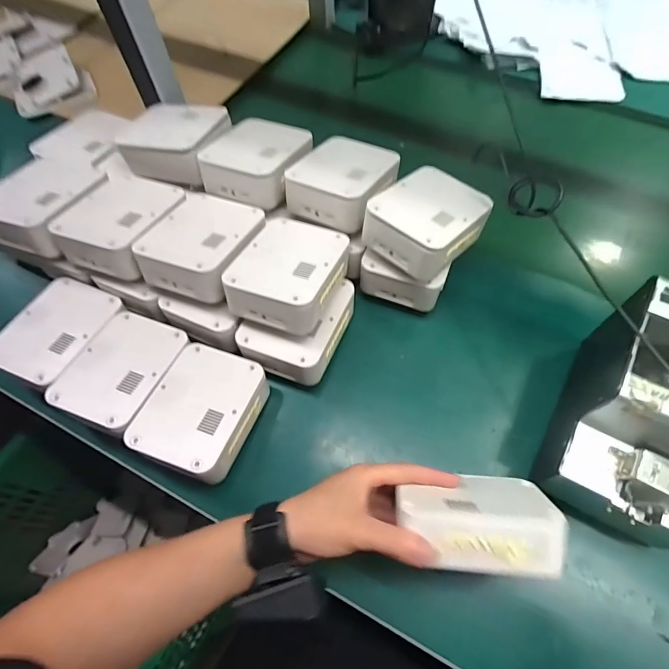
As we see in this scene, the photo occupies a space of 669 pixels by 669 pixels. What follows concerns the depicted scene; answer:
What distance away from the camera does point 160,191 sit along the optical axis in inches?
19.96

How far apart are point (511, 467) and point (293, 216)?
37.8 centimetres

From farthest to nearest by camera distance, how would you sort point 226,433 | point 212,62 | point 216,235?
point 212,62, point 216,235, point 226,433

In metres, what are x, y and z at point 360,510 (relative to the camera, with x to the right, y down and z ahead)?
(0.022, 0.143, 0.321)

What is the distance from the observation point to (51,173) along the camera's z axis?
1.729 feet

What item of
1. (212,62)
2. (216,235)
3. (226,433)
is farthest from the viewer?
(212,62)

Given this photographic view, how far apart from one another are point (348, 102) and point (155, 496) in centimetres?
101.3

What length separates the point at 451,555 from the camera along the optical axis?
28.9 centimetres

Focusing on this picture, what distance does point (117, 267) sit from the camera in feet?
1.511

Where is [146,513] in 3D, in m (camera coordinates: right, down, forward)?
(-0.477, 0.464, 1.045)

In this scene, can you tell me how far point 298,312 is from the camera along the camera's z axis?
1.320 ft

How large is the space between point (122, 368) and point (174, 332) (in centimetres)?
6.5

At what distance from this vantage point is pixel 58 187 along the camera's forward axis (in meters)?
0.506

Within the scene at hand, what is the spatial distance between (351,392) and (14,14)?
98.2 centimetres

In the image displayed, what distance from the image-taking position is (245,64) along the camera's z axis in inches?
31.16

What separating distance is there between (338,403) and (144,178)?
0.363 meters

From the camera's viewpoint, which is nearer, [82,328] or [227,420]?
[227,420]

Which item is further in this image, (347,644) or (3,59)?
(3,59)

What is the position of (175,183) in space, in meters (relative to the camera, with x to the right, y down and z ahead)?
(-0.195, -0.185, 0.530)

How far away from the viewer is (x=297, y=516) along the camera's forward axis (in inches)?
12.79

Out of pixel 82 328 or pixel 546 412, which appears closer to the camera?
pixel 546 412

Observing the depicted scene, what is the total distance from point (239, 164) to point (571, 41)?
696 mm

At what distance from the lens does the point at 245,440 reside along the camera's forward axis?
1.433 ft
